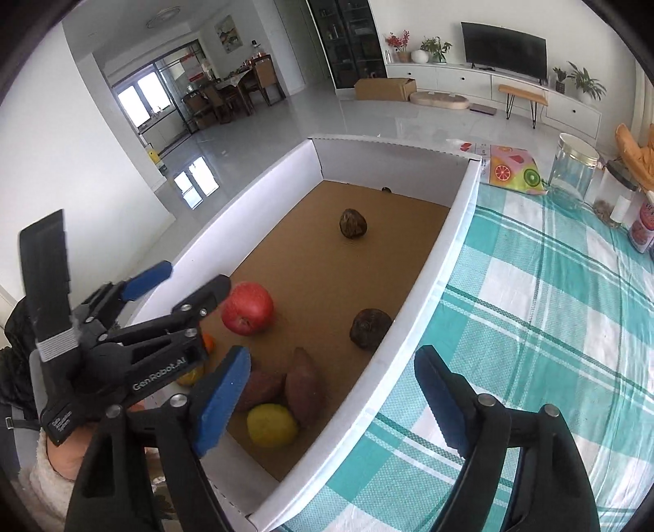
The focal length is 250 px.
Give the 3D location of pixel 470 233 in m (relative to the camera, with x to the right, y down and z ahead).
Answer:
(0.208, -0.073, 0.331)

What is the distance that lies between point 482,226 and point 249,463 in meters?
0.444

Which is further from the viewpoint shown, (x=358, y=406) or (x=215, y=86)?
(x=215, y=86)

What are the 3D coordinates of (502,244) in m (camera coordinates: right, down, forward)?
(0.251, -0.054, 0.304)

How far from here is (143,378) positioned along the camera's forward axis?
89mm

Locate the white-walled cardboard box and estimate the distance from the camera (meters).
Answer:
[429,262], 0.202 meters

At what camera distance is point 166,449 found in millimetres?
47

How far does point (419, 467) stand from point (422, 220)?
1.067 ft

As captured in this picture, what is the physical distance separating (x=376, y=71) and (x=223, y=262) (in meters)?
3.061

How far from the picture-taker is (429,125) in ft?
5.277

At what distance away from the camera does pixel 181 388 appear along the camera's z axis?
0.909 ft

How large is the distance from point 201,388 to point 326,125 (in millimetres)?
2491

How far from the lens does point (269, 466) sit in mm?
213

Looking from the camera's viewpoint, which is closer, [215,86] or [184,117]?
[215,86]

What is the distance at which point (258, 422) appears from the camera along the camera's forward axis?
0.208m

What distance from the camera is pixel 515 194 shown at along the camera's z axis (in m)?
0.348

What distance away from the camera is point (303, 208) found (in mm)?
437

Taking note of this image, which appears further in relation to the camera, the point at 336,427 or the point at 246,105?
the point at 246,105
